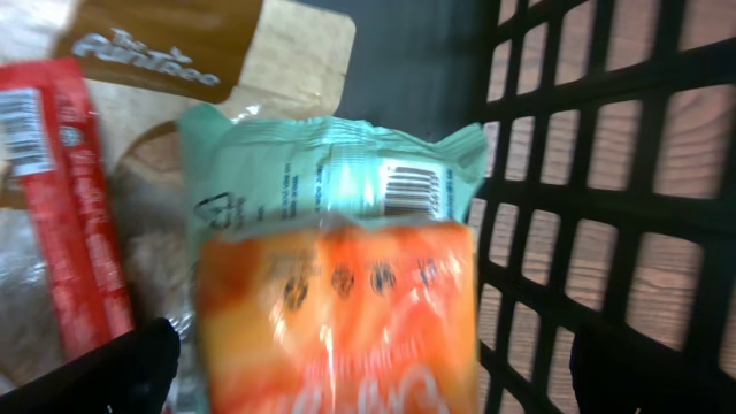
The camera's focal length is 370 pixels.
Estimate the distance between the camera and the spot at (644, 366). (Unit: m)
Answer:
0.070
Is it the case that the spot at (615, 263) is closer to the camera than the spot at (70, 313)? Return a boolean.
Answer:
true
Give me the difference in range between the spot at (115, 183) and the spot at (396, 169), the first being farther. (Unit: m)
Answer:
0.056
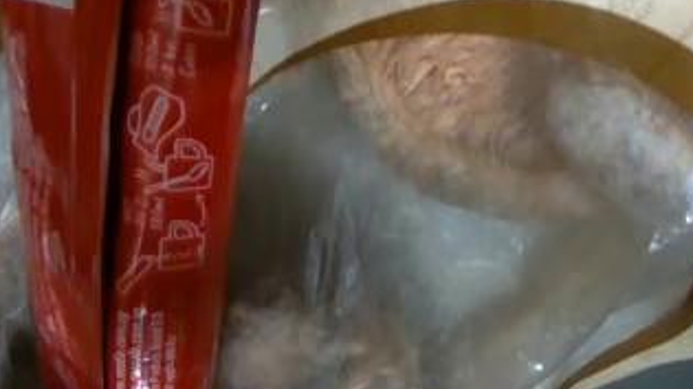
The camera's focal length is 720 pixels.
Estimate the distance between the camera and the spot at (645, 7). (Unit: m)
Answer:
0.068
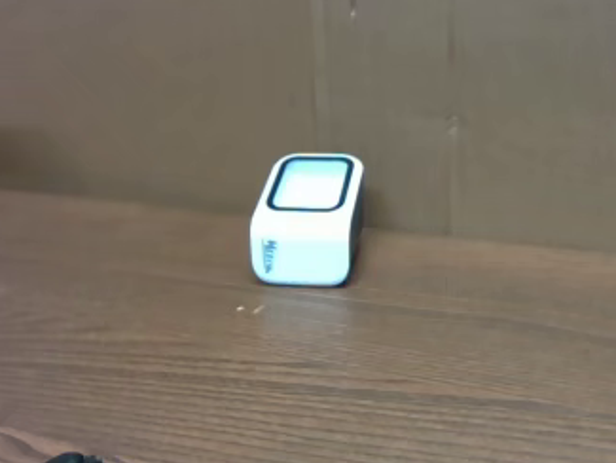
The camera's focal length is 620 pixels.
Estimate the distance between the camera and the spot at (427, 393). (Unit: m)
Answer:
0.400
